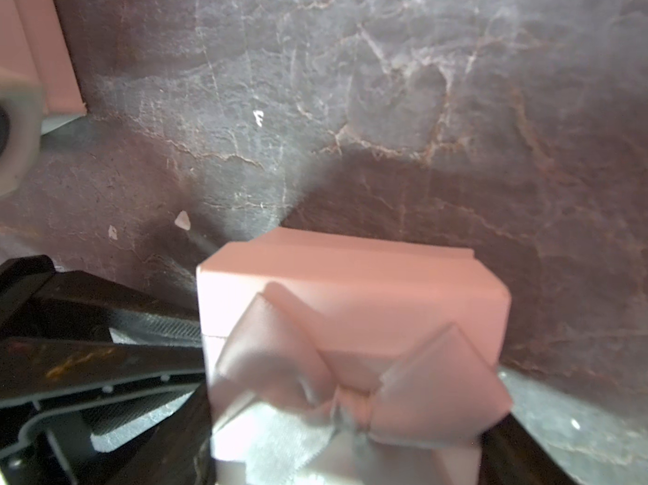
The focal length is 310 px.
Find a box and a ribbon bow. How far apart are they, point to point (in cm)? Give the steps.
Box: at (368, 294), depth: about 7.2 cm
Ribbon bow: at (439, 397), depth: about 6.8 cm
Offset in the image plane: about 2.5 cm
Depth offset = 7.2 - 6.8 = 0.4 cm
Total distance = sqrt(offset in the image plane^2 + depth offset^2) = sqrt(2.5^2 + 0.4^2) = 2.5 cm
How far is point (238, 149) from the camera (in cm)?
12.5
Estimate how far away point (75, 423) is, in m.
0.099
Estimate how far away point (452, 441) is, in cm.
6.9
